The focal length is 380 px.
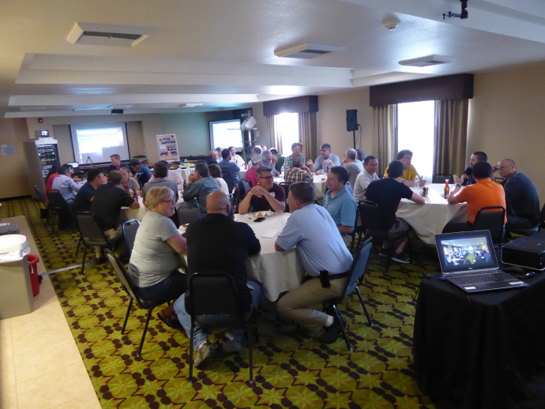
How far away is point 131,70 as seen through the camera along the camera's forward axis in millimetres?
5508

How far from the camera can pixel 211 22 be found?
276cm

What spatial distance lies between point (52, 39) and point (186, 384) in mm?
2835

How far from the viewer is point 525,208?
14.8 feet

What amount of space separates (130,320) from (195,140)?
1212cm

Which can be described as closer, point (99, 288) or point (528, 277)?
point (528, 277)

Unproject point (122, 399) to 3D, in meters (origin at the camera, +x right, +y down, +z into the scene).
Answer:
(-1.03, 1.34, 2.57)

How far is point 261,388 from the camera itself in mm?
2586

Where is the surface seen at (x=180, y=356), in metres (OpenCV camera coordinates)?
(-0.74, 1.22, 3.01)

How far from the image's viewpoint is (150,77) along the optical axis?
6.02m

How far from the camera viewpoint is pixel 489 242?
8.11ft

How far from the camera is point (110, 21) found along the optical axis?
260 cm

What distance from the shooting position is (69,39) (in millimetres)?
2959

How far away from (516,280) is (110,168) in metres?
8.36

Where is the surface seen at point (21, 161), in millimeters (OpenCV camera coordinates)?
(-8118, -1394, 12156)

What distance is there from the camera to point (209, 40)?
10.9ft

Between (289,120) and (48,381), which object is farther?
(289,120)

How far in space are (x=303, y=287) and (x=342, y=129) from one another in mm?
7666

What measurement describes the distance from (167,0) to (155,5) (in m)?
0.12

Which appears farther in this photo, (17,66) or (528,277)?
(17,66)

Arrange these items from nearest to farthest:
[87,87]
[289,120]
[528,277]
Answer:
[528,277], [87,87], [289,120]

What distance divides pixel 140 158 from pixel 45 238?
722 cm

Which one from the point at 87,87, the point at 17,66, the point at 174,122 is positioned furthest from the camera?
the point at 174,122
